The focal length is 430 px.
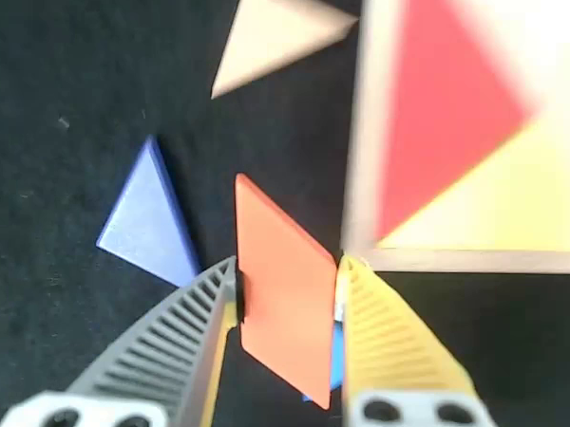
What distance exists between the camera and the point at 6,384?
20.6 centimetres

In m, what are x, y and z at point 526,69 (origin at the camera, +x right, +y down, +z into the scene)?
(0.083, -0.050, 0.151)

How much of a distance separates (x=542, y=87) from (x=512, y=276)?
0.079 metres

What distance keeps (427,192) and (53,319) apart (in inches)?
6.67

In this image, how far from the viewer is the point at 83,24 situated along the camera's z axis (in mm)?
142

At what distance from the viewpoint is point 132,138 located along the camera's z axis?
15.9 cm

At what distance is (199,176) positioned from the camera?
6.53 inches

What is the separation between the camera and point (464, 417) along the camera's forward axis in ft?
0.246

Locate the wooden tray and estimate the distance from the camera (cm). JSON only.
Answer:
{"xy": [358, 153], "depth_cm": 16.0}

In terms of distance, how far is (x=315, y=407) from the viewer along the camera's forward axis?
21.5cm

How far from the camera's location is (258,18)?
0.140m

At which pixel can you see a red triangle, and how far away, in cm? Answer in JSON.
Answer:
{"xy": [444, 106], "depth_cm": 15.4}

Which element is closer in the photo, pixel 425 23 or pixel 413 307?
pixel 425 23

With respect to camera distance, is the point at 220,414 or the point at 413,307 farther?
the point at 220,414

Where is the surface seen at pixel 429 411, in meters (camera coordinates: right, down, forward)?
(0.024, 0.033, 0.074)

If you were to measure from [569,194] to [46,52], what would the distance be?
201 millimetres

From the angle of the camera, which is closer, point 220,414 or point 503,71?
point 503,71

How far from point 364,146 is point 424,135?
2.2cm

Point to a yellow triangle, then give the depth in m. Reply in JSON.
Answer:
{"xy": [491, 200], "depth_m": 0.172}

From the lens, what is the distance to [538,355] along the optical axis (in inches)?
8.08
